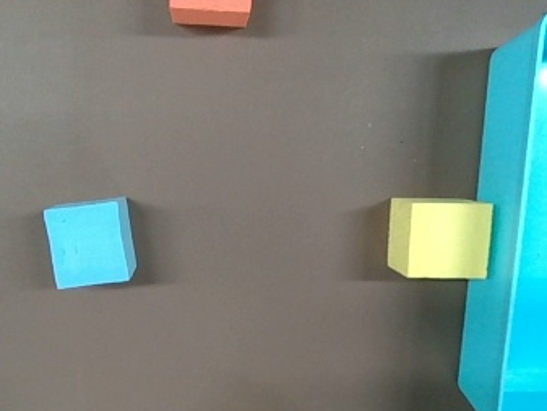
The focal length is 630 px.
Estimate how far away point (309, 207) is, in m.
0.54
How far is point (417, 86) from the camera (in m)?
0.52
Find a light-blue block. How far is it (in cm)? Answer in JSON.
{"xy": [88, 233], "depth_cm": 48.4}
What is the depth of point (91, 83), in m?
0.52
